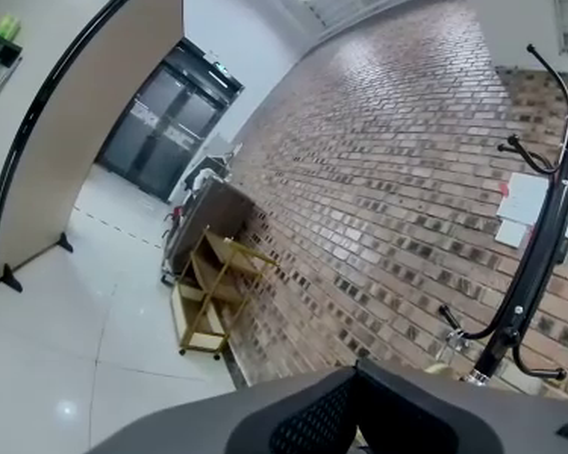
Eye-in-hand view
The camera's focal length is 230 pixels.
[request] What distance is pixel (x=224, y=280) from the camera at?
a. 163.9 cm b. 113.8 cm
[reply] a. 163.9 cm
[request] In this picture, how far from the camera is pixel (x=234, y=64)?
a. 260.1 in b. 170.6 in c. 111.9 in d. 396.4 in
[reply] b. 170.6 in
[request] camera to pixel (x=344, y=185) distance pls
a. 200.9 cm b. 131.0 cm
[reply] b. 131.0 cm
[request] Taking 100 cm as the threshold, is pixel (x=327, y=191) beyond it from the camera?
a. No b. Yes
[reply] b. Yes
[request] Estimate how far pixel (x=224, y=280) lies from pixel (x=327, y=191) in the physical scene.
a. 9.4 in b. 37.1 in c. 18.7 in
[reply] b. 37.1 in
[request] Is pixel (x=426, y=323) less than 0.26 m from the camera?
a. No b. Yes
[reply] a. No
